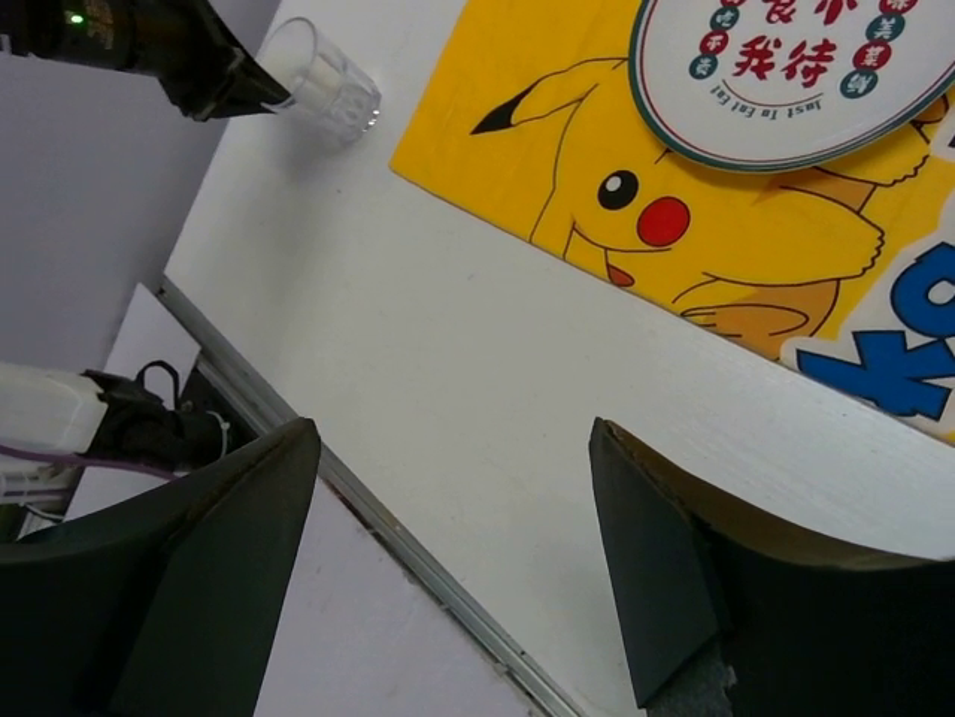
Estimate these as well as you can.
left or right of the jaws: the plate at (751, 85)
Right.

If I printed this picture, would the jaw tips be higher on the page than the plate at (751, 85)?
Nope.

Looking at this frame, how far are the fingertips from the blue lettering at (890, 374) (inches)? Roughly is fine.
11 inches.

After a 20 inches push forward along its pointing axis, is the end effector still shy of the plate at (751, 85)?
Nope.

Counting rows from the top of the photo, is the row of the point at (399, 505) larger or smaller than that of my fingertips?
Larger.

